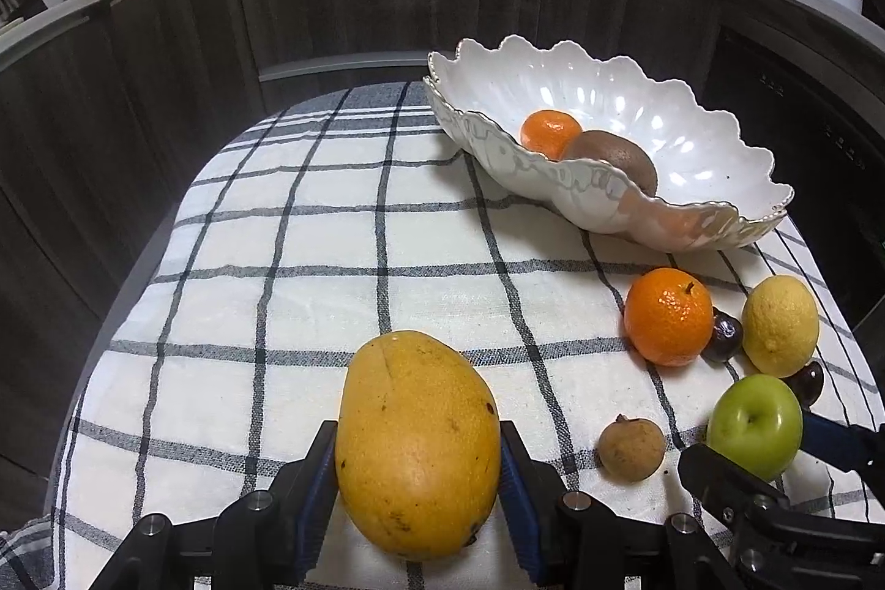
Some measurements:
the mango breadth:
45 mm
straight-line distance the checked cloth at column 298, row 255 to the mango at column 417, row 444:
146 mm
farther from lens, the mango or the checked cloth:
the checked cloth
